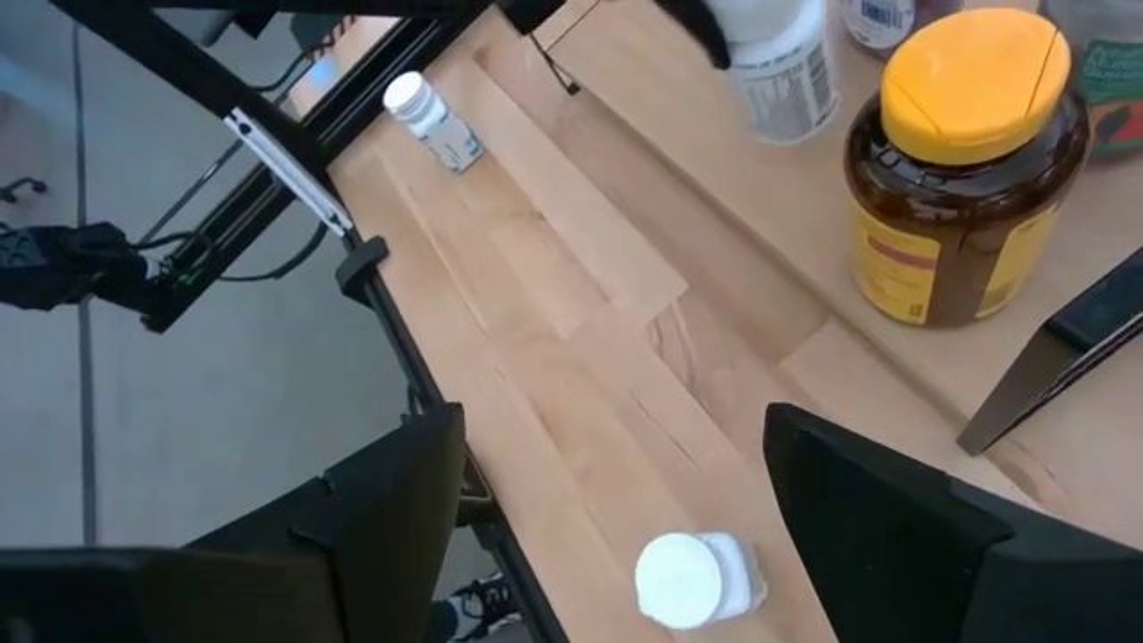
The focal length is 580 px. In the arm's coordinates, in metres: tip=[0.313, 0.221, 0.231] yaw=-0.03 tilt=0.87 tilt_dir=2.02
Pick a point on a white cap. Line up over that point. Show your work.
White cap: at (675, 568)
Where the gripper would land: (809, 518)
Offset right in the image ≈ -0.047 m
Offset up in the image ≈ -0.025 m
Image right, in the arm's axes = (cos(yaw), sin(yaw)) = (cos(-0.03), sin(-0.03)) = (1.000, -0.030)
Image up, in the arm's axes = (-sin(yaw), cos(yaw)) = (0.030, 1.000)
Move = offset right · image right + offset up · image up = -0.047 · (1.000, -0.030) + (-0.025) · (0.030, 1.000) = (-0.048, -0.024) m
New position = tip + move = (0.313, 0.221) + (-0.048, -0.024) = (0.265, 0.197) m
Length of the move = √((-0.048)² + (-0.024)²) = 0.054 m
Lined up already (within 0.02 m)? 0.054 ≥ 0.02, so no
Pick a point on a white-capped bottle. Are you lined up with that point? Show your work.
White-capped bottle: at (779, 70)
Where the gripper would land: (809, 518)
Offset right in the image ≈ 0.032 m, after correcting for the viewing angle (in raw pixels, the point is left of the landing spot)
Offset up in the image ≈ 0.182 m
Image right, in the arm's axes = (cos(yaw), sin(yaw)) = (cos(-0.03), sin(-0.03)) = (1.000, -0.030)
Image up, in the arm's axes = (-sin(yaw), cos(yaw)) = (0.030, 1.000)
Move = offset right · image right + offset up · image up = 0.032 · (1.000, -0.030) + 0.182 · (0.030, 1.000) = (0.037, 0.181) m
New position = tip + move = (0.313, 0.221) + (0.037, 0.181) = (0.350, 0.402) m
Length of the move = √(0.037² + 0.181²) = 0.185 m
Lined up (within 0.02 m)? 0.185 ≥ 0.02, so no
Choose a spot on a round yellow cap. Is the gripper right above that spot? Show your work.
Round yellow cap: at (974, 79)
Where the gripper would land: (809, 518)
Offset right in the image ≈ 0.086 m
Offset up in the image ≈ 0.110 m
Image right, in the arm's axes = (cos(yaw), sin(yaw)) = (cos(-0.03), sin(-0.03)) = (1.000, -0.030)
Image up, in the arm's axes = (-sin(yaw), cos(yaw)) = (0.030, 1.000)
Move = offset right · image right + offset up · image up = 0.086 · (1.000, -0.030) + 0.110 · (0.030, 1.000) = (0.089, 0.107) m
New position = tip + move = (0.313, 0.221) + (0.089, 0.107) = (0.402, 0.328) m
Length of the move = √(0.089² + 0.107²) = 0.139 m
Lined up (within 0.02 m)? 0.139 ≥ 0.02, so no
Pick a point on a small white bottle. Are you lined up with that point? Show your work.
Small white bottle: at (415, 104)
Where the gripper would land: (809, 518)
Offset right in the image ≈ -0.241 m
Offset up in the image ≈ 0.320 m
Image right, in the arm's axes = (cos(yaw), sin(yaw)) = (cos(-0.03), sin(-0.03)) = (1.000, -0.030)
Image up, in the arm's axes = (-sin(yaw), cos(yaw)) = (0.030, 1.000)
Move = offset right · image right + offset up · image up = -0.241 · (1.000, -0.030) + 0.320 · (0.030, 1.000) = (-0.231, 0.327) m
New position = tip + move = (0.313, 0.221) + (-0.231, 0.327) = (0.082, 0.548) m
Length of the move = √((-0.231)² + 0.327²) = 0.400 m
Lined up (within 0.02 m)? 0.400 ≥ 0.02, so no
